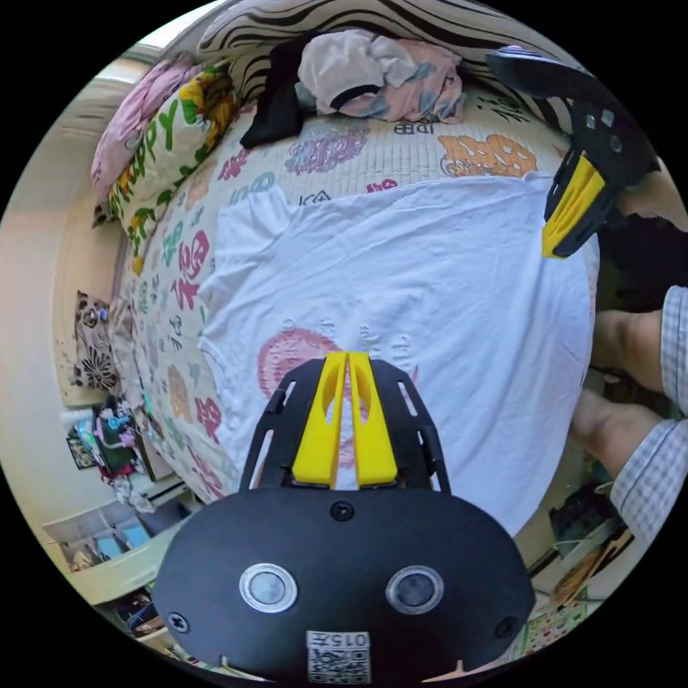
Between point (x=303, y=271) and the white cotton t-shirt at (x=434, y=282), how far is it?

Around 18.4 cm

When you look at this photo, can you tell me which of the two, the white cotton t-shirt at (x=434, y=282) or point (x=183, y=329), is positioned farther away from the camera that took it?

Point (x=183, y=329)

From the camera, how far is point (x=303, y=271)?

Around 29.4 cm

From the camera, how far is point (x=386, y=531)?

Around 3.9 cm

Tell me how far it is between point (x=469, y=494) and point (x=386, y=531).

Around 31.9 cm

